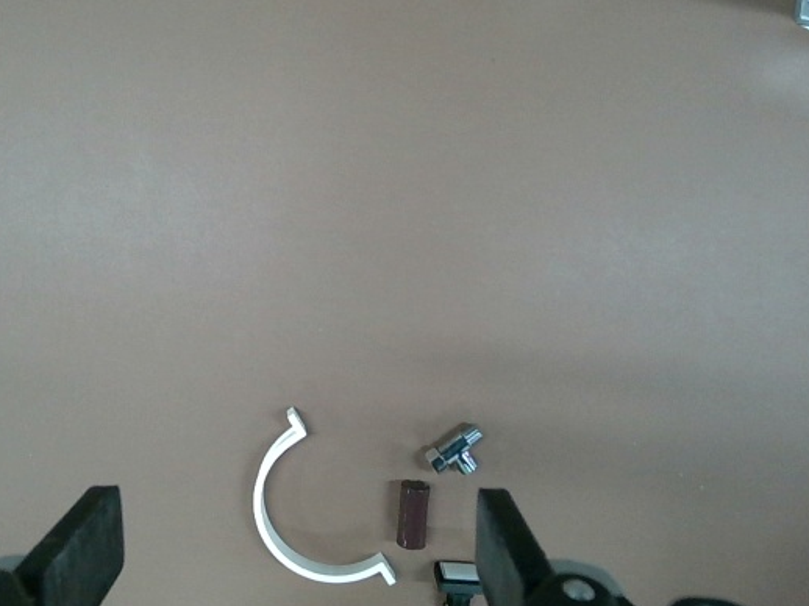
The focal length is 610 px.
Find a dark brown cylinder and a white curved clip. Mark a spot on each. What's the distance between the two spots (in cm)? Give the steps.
Dark brown cylinder: at (414, 494), depth ~ 59.3 cm
White curved clip: at (320, 572), depth ~ 60.2 cm
Difference in the image plane ~ 12.3 cm
Depth difference = 60.2 - 59.3 = 0.9 cm
Distance = sqrt(difference in the image plane**2 + depth difference**2) = sqrt(12.3**2 + 0.9**2) = 12.3 cm
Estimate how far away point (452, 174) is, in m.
0.609
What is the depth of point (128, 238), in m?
0.603
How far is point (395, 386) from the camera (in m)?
0.613
